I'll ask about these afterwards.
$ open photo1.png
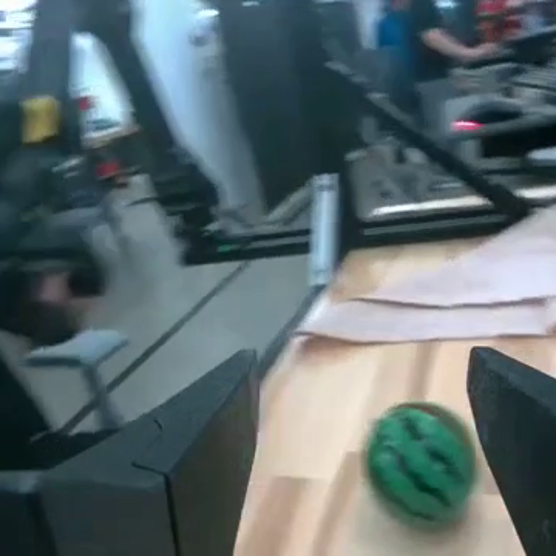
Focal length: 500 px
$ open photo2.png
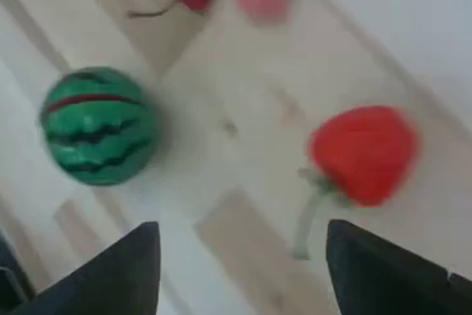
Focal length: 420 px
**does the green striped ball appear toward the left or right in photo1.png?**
Right

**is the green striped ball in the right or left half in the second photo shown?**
Left

